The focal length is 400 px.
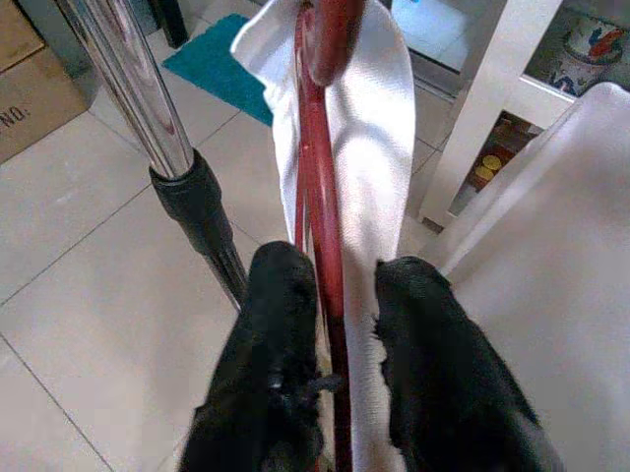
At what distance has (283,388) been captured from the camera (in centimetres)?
6.3

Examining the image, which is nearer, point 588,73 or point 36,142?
point 588,73

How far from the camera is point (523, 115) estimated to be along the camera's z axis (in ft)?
2.076

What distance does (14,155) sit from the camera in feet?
3.769

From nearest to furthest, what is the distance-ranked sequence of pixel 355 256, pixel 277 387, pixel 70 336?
pixel 277 387, pixel 355 256, pixel 70 336

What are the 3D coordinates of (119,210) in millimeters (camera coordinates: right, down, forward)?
(-521, -60, 1057)

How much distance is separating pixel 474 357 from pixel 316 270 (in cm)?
4.5

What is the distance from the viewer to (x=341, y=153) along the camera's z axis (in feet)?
0.442

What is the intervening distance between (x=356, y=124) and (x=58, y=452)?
0.993 meters

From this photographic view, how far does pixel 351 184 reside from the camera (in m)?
0.134

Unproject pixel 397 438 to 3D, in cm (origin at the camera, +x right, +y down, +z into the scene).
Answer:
(1.3, 3.4, 6.6)

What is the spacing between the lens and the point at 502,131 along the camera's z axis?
0.725m

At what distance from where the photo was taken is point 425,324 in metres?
0.070

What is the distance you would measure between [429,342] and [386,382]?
0.016 metres

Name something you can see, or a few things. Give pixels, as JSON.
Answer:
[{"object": "red plastic hanger", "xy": [325, 187]}]

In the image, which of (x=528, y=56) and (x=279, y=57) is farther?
(x=528, y=56)

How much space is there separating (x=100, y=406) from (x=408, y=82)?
966 mm

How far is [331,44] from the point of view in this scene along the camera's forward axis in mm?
67
